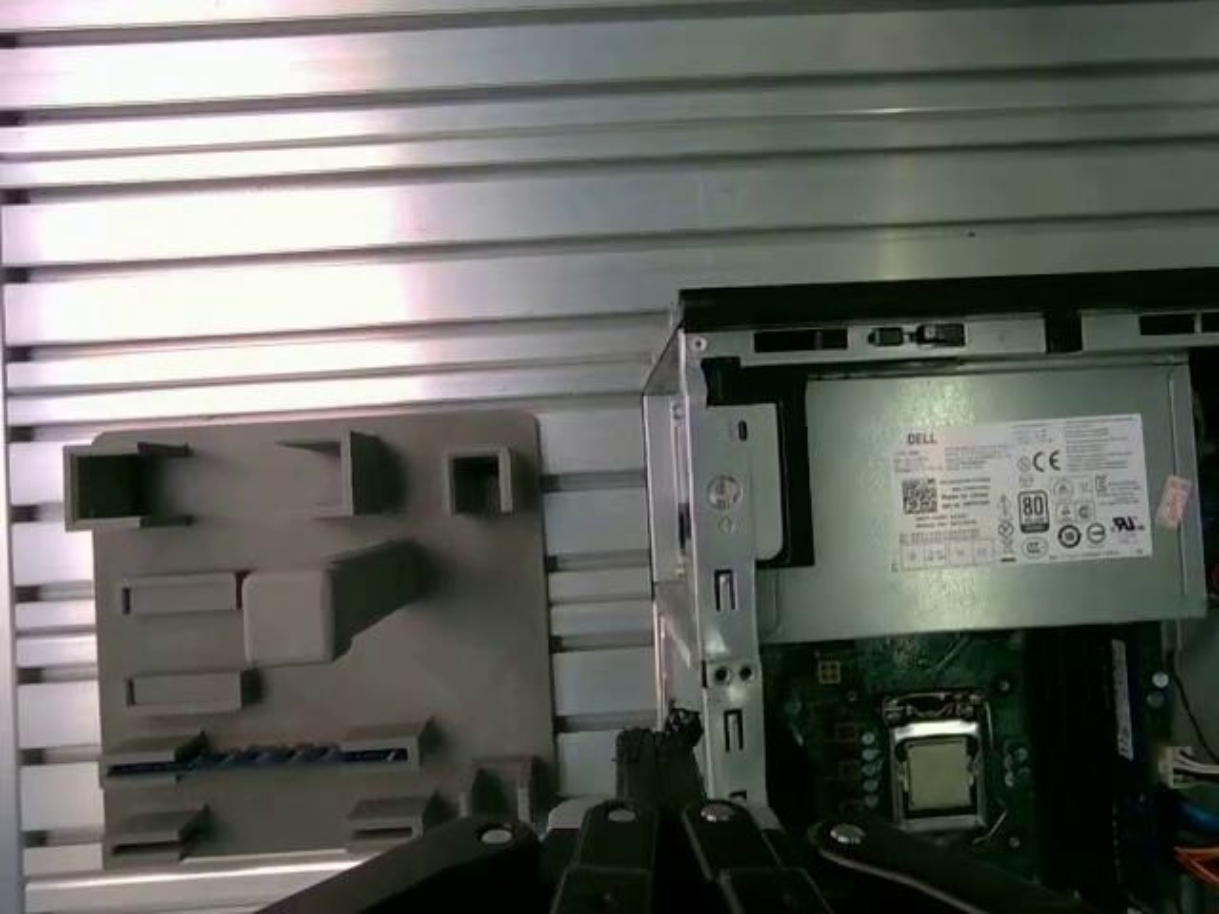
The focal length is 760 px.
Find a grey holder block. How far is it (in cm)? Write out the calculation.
Position in the image: (307, 614)
Edge pixels: (321, 567), (341, 654)
Apparent span = sqrt((341 - 321)^2 + (654 - 567)^2) = 89 px
True span ≈ 2.8 cm
Distance = focal length * true span / apparent span = 760 * 2.8 / 89 = 23.9 cm
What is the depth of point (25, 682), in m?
0.369
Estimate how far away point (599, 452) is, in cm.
37.6
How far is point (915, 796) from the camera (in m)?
0.353
